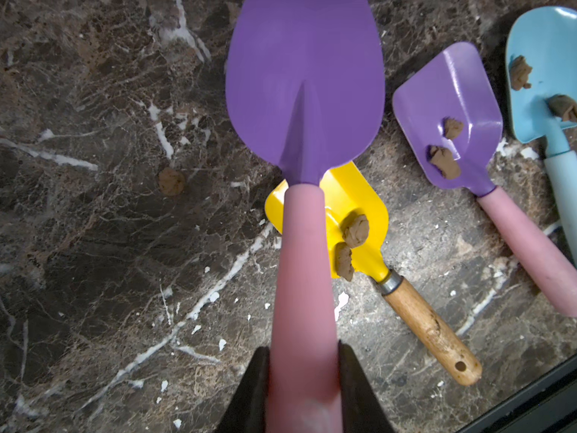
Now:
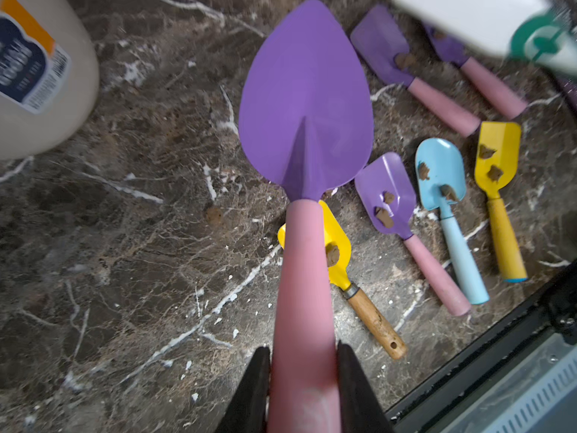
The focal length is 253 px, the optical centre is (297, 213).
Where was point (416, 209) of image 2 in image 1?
[500, 144]
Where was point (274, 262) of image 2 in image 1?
[269, 244]
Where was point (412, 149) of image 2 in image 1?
[497, 36]
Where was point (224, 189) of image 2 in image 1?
[183, 140]
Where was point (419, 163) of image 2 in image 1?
[512, 59]
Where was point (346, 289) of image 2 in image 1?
[382, 280]
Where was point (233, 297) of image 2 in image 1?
[213, 296]
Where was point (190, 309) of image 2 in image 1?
[157, 315]
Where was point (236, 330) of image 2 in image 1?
[222, 341]
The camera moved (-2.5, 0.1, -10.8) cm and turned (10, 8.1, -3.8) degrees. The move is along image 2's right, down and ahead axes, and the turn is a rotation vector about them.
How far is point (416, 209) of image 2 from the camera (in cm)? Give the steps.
In image 1: (500, 144)
Lens distortion: small
Without the rotation = (500, 144) rotated by (-10, -8.1, 3.8) degrees = (445, 205)
Parallax in x = 445 − 416 = 29 px
Pixels from centre = 445 − 297 = 148 px
Depth = (focal length × move right − pixels from centre × move ahead) ÷ parallax = (253 × (-2.5) − 148 × (-10.8)) ÷ 29 = (-632.5 − (-1598.4)) ÷ 29 = 965.9 ÷ 29 = 33.3 cm
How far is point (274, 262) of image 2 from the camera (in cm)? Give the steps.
In image 1: (269, 244)
Lens distortion: small
Without the rotation = (269, 244) rotated by (-10, -8.1, 3.8) degrees = (226, 289)
Parallax in x = 226 − 274 = -48 px
Pixels from centre = 226 − 297 = -71 px
Depth = (focal length × move right − pixels from centre × move ahead) ÷ parallax = (253 × (-2.5) − (-71) × (-10.8)) ÷ (-48) = (-632.5 − 766.8) ÷ (-48) = -1399.3 ÷ (-48) = 29.2 cm
